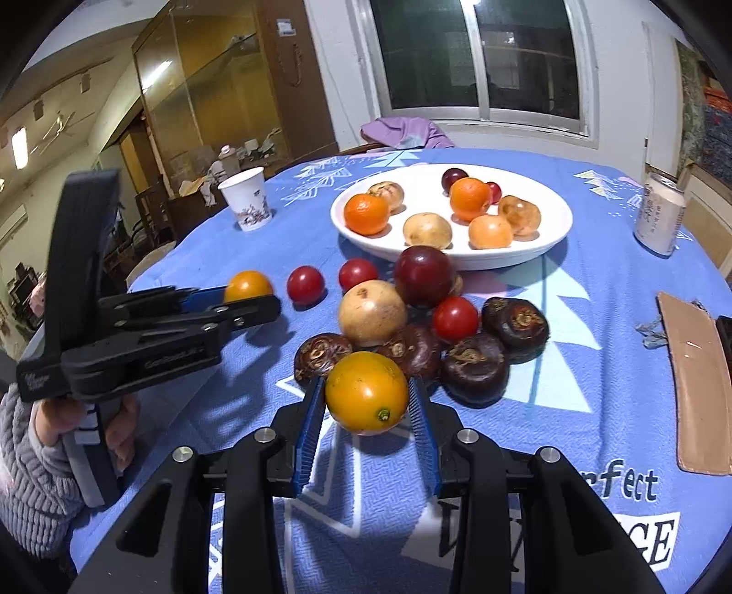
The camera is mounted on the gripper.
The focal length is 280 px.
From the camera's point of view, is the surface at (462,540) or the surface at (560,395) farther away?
surface at (560,395)
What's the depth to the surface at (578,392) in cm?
12.9
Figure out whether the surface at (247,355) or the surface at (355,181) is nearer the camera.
surface at (247,355)
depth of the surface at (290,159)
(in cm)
113.4
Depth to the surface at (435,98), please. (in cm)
115.2
